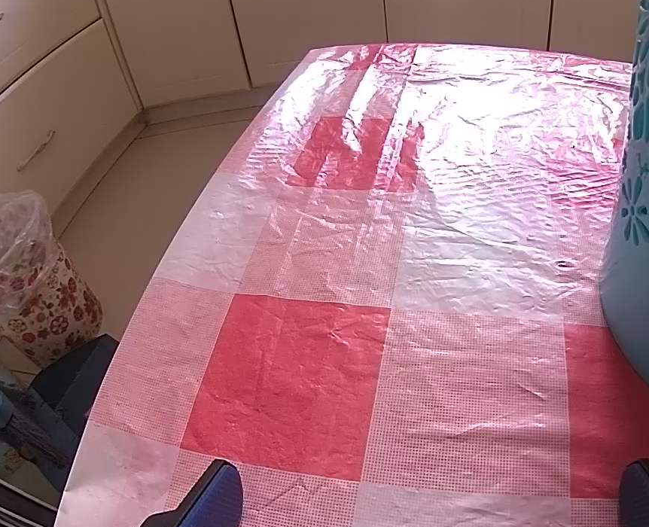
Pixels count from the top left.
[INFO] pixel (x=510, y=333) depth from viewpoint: 12.7 cm.
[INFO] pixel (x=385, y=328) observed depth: 13.7 cm.
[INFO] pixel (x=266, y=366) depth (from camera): 13.5 cm.
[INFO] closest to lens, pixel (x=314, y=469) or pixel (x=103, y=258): Pixel (x=314, y=469).
